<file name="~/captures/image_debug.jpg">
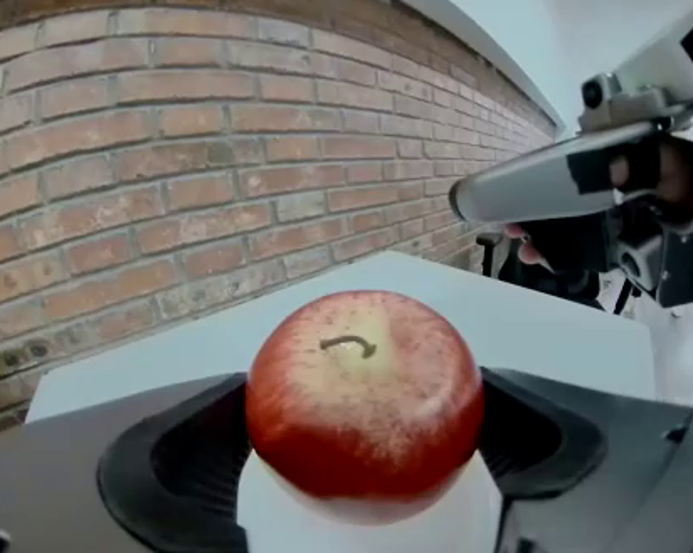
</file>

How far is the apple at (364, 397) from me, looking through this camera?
approx. 5.6 centimeters
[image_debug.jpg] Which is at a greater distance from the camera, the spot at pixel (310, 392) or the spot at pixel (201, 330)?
the spot at pixel (201, 330)
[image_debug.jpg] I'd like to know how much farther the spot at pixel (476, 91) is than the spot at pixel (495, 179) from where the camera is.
approx. 69.0 centimeters
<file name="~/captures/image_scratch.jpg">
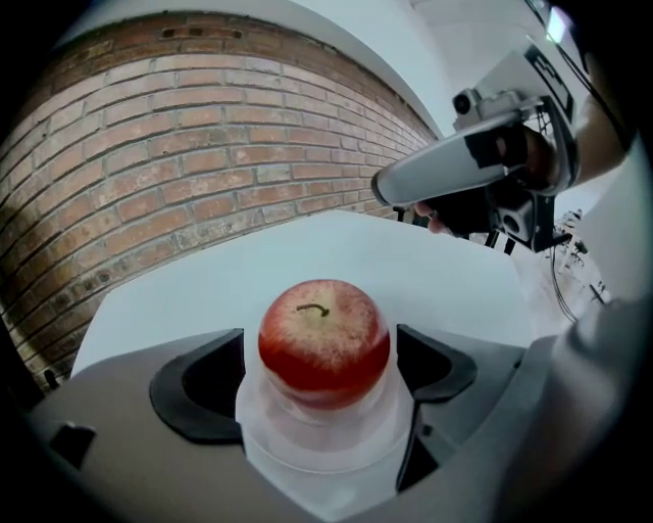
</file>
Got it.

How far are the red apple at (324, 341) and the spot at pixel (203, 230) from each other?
approx. 42.0 centimeters
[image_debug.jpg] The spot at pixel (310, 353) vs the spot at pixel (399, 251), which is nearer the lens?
the spot at pixel (310, 353)
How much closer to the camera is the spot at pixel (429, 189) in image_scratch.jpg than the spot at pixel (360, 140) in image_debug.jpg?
46.8 centimeters
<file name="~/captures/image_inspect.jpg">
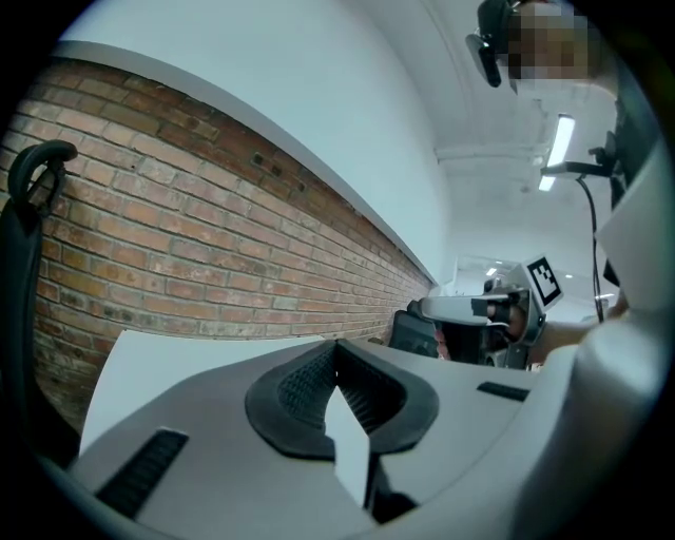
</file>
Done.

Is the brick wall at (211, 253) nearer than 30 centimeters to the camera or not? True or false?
false
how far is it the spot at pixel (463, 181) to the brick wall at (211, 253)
approx. 333.0 centimeters
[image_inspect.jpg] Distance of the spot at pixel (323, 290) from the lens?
approx. 75.5 centimeters
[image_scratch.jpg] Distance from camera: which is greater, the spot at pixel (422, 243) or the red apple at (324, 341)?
the spot at pixel (422, 243)
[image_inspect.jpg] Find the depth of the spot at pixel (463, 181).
approx. 207.7 centimeters
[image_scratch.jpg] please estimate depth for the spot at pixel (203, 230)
approx. 32.7 centimeters
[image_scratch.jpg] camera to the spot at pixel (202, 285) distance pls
approx. 22.2 centimeters
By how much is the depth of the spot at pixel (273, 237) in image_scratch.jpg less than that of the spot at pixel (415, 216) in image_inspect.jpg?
74.4 centimeters
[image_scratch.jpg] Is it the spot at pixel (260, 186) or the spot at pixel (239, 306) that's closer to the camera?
the spot at pixel (239, 306)
